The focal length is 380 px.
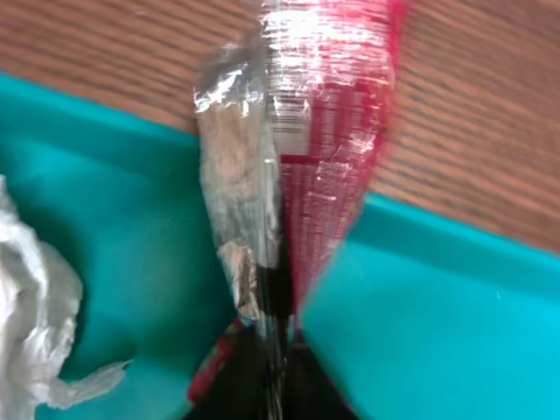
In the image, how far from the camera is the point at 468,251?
4.66 inches

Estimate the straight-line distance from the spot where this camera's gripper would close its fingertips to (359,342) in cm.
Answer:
4.1

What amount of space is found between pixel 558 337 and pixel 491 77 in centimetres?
9.5

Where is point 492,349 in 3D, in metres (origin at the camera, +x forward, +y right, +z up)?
(0.130, 0.073, -0.048)

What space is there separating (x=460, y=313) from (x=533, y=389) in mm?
39

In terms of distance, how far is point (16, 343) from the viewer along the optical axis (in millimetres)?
86

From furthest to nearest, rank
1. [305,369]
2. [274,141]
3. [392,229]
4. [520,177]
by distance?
[520,177], [392,229], [274,141], [305,369]

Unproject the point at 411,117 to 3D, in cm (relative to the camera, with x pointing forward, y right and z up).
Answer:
(13.3, 4.6, 3.2)

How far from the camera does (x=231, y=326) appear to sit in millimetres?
116

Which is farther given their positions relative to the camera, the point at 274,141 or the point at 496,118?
the point at 496,118

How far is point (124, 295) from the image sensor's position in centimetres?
11.3

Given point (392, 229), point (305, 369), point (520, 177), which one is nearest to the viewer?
point (305, 369)

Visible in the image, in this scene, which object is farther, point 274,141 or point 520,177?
point 520,177

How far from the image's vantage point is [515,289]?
13.0cm

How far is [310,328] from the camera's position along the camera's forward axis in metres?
0.122

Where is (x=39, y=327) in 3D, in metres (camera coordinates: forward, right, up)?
(0.091, -0.059, -0.029)

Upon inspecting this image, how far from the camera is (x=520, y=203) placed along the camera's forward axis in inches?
5.40

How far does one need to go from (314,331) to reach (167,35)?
107 millimetres

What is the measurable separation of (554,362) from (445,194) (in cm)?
7.0

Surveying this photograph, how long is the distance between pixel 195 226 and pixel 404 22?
10.1 cm

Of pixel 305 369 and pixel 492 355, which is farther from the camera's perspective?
pixel 492 355

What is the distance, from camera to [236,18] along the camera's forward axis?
0.411 ft

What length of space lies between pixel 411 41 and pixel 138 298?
12.5 centimetres

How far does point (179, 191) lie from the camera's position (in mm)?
116

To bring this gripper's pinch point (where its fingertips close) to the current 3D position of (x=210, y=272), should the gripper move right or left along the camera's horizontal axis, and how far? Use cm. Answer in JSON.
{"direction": "left", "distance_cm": 1.9}

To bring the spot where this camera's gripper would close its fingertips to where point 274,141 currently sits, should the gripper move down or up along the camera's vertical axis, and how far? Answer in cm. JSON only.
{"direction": "up", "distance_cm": 5.1}

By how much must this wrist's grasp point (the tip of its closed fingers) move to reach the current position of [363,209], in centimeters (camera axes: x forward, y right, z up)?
(1.7, 2.7, 3.4)
